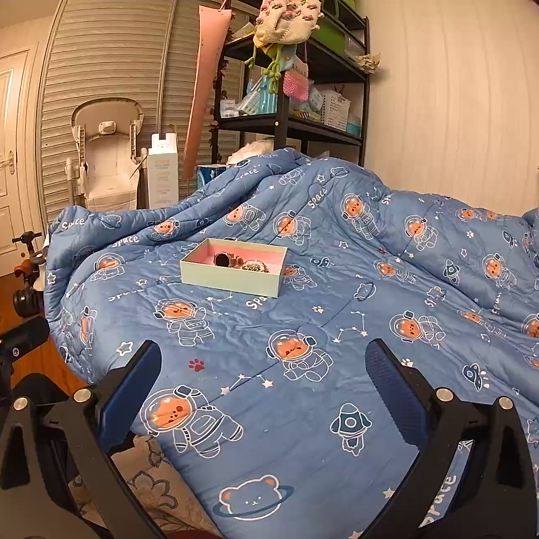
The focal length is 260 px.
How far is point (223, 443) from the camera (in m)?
0.211
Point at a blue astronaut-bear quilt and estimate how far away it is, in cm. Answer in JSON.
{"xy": [345, 315], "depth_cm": 43.9}
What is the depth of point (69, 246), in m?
0.478
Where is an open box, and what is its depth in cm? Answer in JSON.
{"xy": [233, 271], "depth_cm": 47.1}
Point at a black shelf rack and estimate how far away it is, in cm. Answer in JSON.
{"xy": [302, 124], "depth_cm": 97.6}
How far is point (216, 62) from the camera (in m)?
0.945
